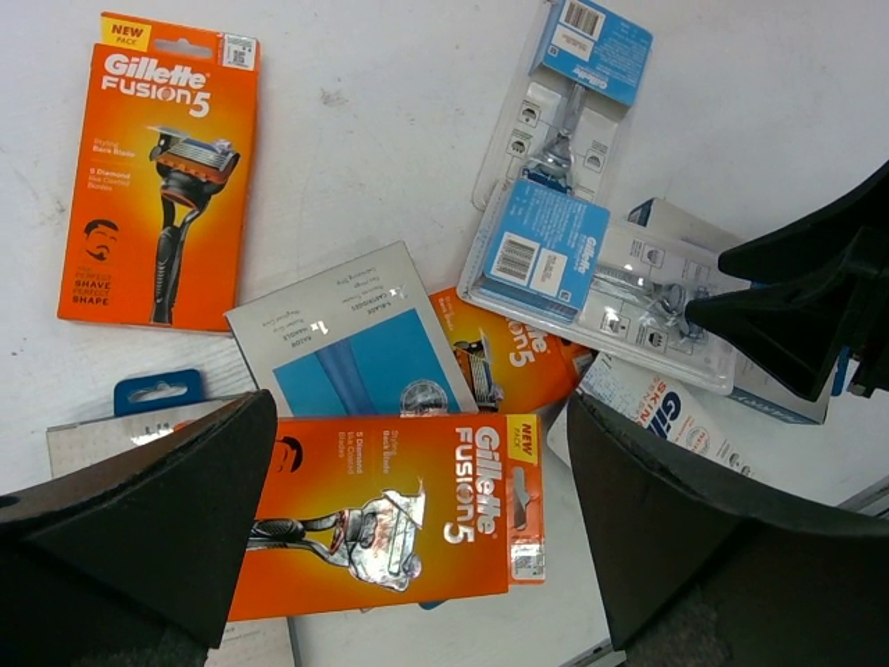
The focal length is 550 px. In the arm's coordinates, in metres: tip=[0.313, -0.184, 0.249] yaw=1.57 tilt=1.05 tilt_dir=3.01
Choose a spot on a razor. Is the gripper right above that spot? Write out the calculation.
Razor: at (196, 167)
Where the gripper would land: (370, 411)
Gap right in the image ≈ -0.111 m
Gap up in the image ≈ 0.152 m
Image right, in the arm's axes = (cos(yaw), sin(yaw)) = (cos(1.57), sin(1.57)) = (0.001, 1.000)
Image up, in the arm's axes = (-sin(yaw), cos(yaw)) = (-1.000, 0.001)
Move = gap right · image right + gap up · image up = -0.111 · (0.001, 1.000) + 0.152 · (-1.000, 0.001) = (-0.152, -0.111) m
New position = tip + move = (0.313, -0.184) + (-0.152, -0.111) = (0.161, -0.295) m
Length of the move = √((-0.152)² + (-0.111)²) = 0.188 m
Lined up (within 0.02 m)? 0.188 ≥ 0.02, so no
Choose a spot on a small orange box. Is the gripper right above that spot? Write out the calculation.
Small orange box: at (164, 160)
Where the gripper would land: (370, 411)
Gap right in the image ≈ -0.130 m
Gap up in the image ≈ 0.154 m
Image right, in the arm's axes = (cos(yaw), sin(yaw)) = (cos(1.57), sin(1.57)) = (0.001, 1.000)
Image up, in the arm's axes = (-sin(yaw), cos(yaw)) = (-1.000, 0.001)
Move = gap right · image right + gap up · image up = -0.130 · (0.001, 1.000) + 0.154 · (-1.000, 0.001) = (-0.154, -0.130) m
New position = tip + move = (0.313, -0.184) + (-0.154, -0.130) = (0.159, -0.314) m
Length of the move = √((-0.154)² + (-0.130)²) = 0.202 m
Lined up (within 0.02 m)? 0.202 ≥ 0.02, so no
